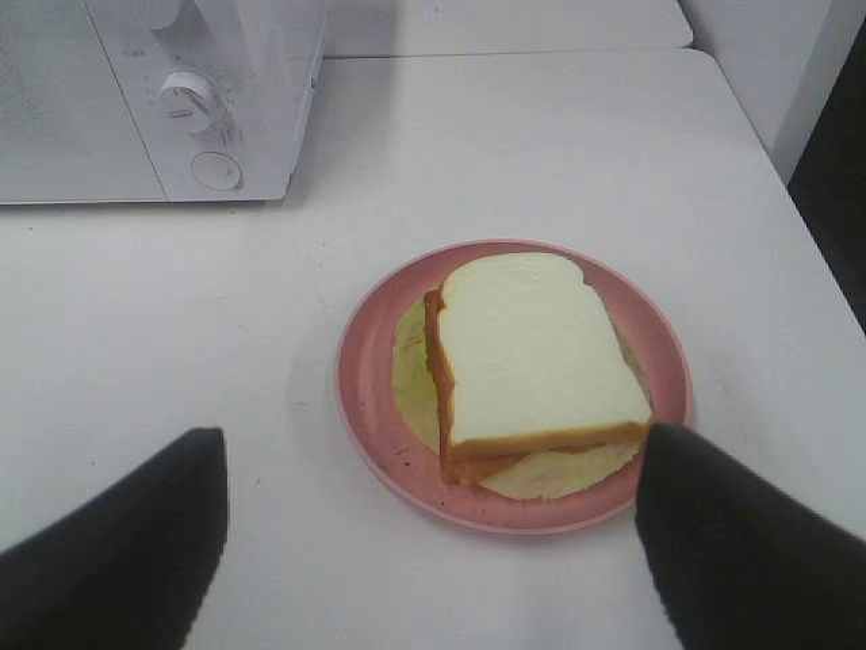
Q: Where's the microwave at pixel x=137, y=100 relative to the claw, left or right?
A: left
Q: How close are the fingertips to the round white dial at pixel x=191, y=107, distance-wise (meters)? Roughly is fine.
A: 0.40m
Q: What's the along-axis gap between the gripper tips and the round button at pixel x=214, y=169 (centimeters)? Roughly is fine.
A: 41cm
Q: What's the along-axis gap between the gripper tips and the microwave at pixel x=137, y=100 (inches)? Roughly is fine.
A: 15in
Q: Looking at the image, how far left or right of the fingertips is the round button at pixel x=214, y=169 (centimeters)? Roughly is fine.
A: left: 15cm
